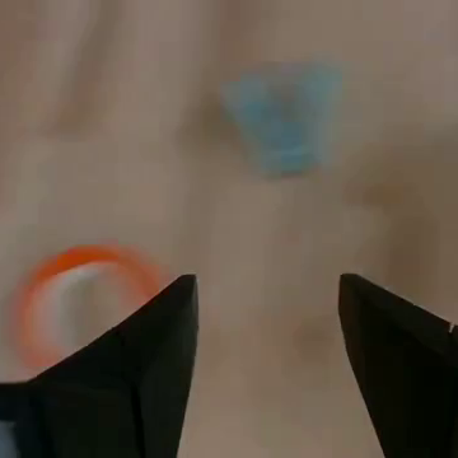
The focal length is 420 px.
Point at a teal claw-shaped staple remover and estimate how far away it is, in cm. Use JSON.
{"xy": [279, 116], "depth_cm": 21.4}
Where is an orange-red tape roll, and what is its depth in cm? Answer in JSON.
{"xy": [82, 312], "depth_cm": 20.8}
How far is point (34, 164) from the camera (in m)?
0.223
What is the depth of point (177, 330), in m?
0.080
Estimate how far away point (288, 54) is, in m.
0.230
